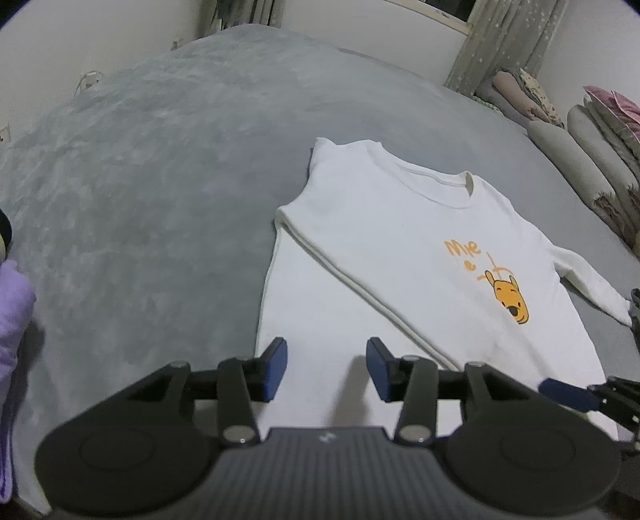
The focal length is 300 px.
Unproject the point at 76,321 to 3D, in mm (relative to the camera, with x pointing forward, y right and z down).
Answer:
(131, -152, 28)

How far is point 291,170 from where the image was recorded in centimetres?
28.5

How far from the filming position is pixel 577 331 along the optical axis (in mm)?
248

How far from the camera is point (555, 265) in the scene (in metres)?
0.310

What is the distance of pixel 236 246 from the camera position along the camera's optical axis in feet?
0.676

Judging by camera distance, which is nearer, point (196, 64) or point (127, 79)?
point (127, 79)

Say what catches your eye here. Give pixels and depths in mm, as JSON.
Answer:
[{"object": "grey plush bedspread", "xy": [160, 180], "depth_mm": 224}]

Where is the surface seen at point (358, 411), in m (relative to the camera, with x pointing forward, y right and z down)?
(0.152, 0.017, 0.076)

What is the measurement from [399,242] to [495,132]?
2.699 ft

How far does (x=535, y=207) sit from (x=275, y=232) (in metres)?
0.493

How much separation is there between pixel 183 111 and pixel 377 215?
284 millimetres

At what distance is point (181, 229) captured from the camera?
0.200 metres

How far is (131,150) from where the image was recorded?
0.238m

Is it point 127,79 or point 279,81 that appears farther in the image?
point 279,81

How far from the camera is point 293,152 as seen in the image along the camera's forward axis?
308 millimetres

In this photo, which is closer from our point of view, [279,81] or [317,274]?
[317,274]

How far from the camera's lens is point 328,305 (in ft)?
0.632

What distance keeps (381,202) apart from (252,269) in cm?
14.5
